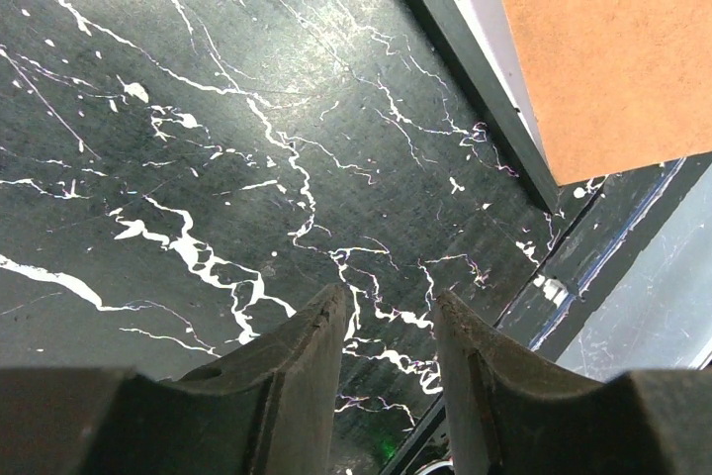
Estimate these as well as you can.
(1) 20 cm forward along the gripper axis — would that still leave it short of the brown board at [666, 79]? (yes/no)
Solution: No.
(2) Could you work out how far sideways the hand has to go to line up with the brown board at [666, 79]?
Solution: Approximately 0.148 m right.
